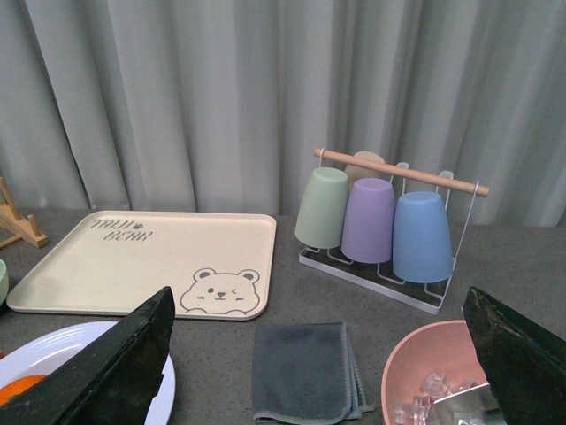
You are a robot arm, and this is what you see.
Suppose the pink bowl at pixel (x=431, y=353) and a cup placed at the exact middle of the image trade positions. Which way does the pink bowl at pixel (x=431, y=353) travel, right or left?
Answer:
left
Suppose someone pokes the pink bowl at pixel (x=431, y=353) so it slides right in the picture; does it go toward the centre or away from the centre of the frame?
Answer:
away from the centre
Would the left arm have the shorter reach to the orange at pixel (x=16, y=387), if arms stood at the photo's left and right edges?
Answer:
yes
